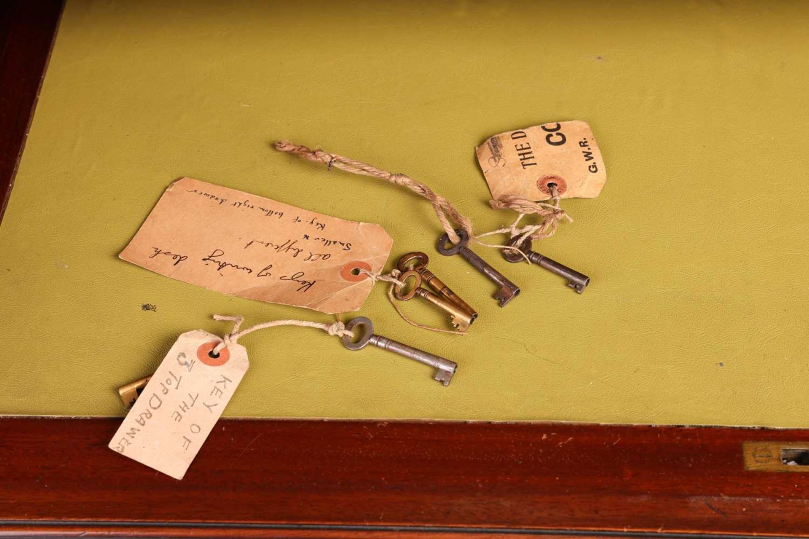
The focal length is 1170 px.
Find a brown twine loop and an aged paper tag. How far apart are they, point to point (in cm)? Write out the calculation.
Brown twine loop: at (392, 178), depth: about 49.0 cm
Aged paper tag: at (258, 248), depth: about 48.3 cm
Offset in the image plane: about 6.3 cm
Depth offset = 49.0 - 48.3 = 0.7 cm
Total distance = sqrt(offset in the image plane^2 + depth offset^2) = sqrt(6.3^2 + 0.7^2) = 6.3 cm
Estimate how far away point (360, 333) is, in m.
0.461
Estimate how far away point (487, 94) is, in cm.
53.6
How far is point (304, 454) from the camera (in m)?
0.435
